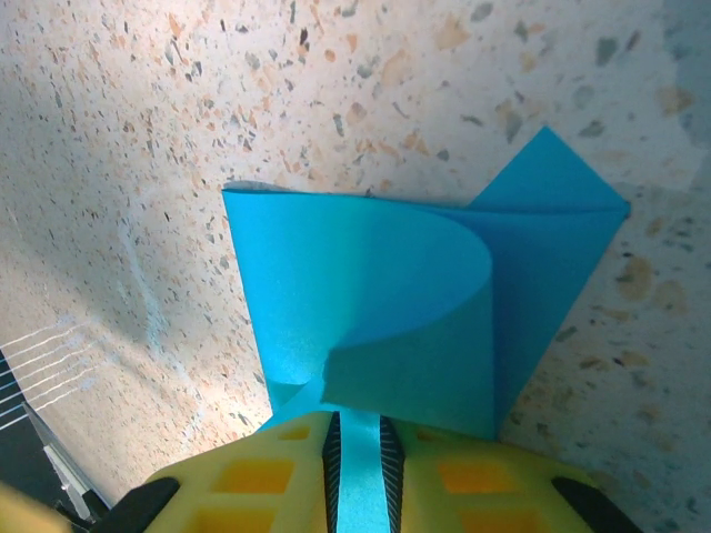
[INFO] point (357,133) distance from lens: 6.9 centimeters
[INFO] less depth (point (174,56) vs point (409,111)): point (409,111)
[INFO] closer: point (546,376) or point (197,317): point (546,376)
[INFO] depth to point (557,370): 6.3 centimeters
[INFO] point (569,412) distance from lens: 6.4 centimeters
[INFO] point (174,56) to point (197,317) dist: 7.4 centimeters
